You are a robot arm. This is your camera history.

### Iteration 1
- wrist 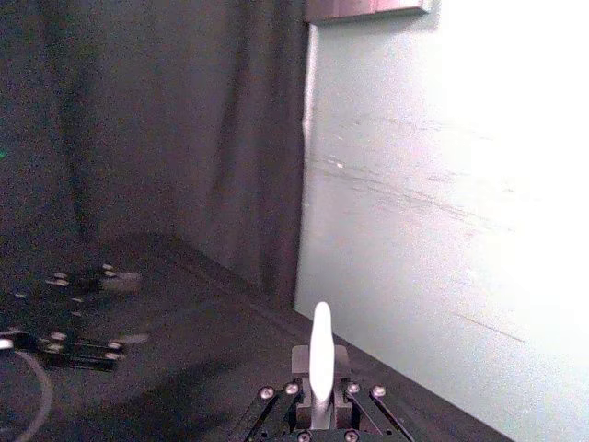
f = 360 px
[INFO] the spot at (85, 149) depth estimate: 70.2 centimetres
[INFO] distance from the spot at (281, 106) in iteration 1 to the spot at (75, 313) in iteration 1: 63.5 centimetres
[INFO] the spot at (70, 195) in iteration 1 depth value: 71.6 centimetres

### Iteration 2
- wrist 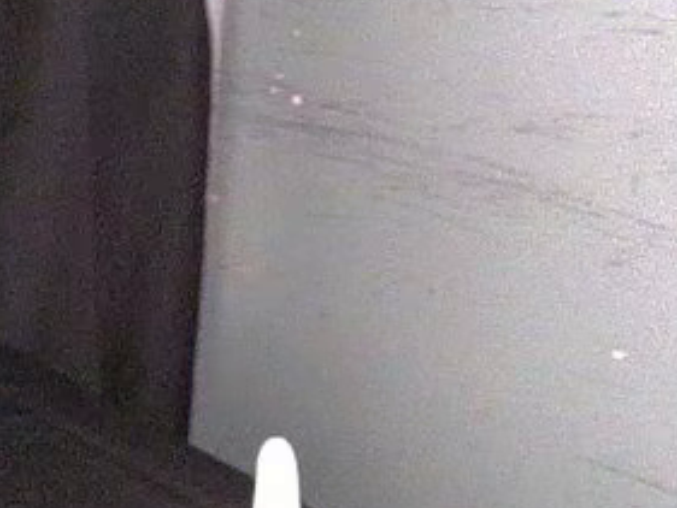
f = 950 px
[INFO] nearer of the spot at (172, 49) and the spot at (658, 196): the spot at (658, 196)

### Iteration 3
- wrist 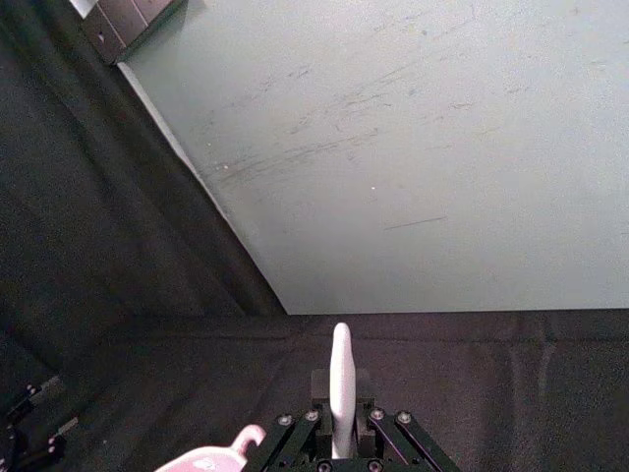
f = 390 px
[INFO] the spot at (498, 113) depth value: 56.7 centimetres

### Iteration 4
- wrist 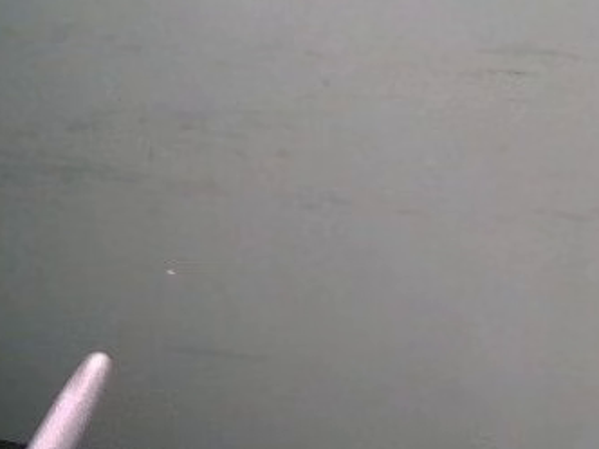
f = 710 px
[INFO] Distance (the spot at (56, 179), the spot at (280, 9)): 32.4 centimetres
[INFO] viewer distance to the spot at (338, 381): 77.9 centimetres
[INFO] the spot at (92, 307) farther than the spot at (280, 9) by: 15.4 centimetres
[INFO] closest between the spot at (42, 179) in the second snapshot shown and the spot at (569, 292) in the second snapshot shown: the spot at (569, 292) in the second snapshot shown
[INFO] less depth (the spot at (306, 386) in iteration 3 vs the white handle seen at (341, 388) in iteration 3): the white handle seen at (341, 388) in iteration 3
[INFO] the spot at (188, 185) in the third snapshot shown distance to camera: 91.5 centimetres
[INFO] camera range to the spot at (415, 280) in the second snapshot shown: 84.4 centimetres
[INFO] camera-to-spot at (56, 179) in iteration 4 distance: 84.4 centimetres
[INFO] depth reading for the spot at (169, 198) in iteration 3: 91.9 centimetres
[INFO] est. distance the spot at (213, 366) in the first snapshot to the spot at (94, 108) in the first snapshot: 54.4 centimetres
